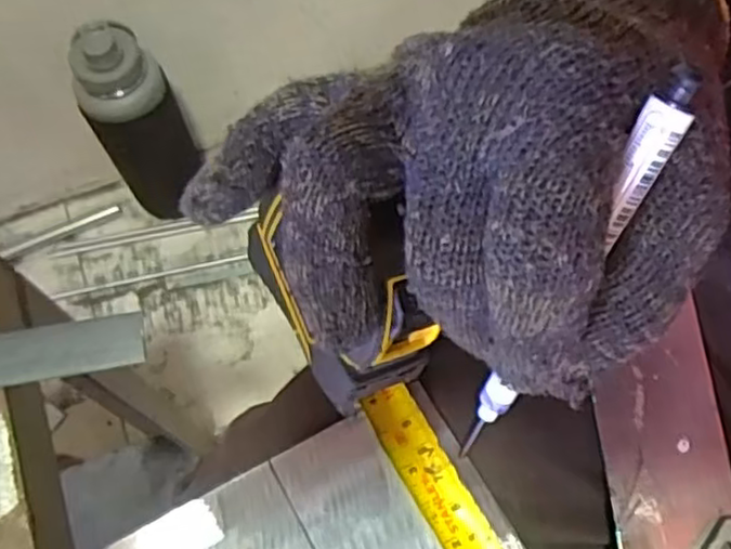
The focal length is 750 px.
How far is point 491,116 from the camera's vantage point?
180 mm

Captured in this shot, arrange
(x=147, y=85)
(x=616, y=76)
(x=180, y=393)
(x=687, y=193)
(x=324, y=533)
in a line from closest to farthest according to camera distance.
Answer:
(x=616, y=76), (x=687, y=193), (x=324, y=533), (x=147, y=85), (x=180, y=393)

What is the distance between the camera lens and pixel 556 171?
16.8 cm

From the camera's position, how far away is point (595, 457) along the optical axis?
25.2cm

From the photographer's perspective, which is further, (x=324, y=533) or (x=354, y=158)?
(x=324, y=533)

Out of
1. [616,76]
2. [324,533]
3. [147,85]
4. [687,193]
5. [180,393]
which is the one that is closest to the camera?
[616,76]

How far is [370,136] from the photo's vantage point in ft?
0.634

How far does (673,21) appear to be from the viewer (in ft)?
0.702

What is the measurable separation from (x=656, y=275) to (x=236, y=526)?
5.72 inches

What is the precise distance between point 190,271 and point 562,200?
0.829 meters

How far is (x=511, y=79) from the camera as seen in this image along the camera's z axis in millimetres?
177

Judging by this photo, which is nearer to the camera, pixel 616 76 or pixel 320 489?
pixel 616 76

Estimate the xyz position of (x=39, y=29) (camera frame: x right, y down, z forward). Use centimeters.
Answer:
(-32.7, -24.5, 76.0)

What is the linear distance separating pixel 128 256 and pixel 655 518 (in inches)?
32.75

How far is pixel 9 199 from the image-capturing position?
3.180ft

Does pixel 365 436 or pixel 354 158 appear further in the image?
pixel 365 436

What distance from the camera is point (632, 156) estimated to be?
182mm

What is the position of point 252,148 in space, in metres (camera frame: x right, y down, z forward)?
(-0.034, -0.038, 0.225)

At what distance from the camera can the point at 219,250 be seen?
0.961 meters

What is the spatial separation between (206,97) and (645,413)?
2.644 feet

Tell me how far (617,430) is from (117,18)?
0.719 metres

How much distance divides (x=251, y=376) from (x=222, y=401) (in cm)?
4.4

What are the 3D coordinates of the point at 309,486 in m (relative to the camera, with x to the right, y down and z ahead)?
(-0.018, 0.067, 0.237)
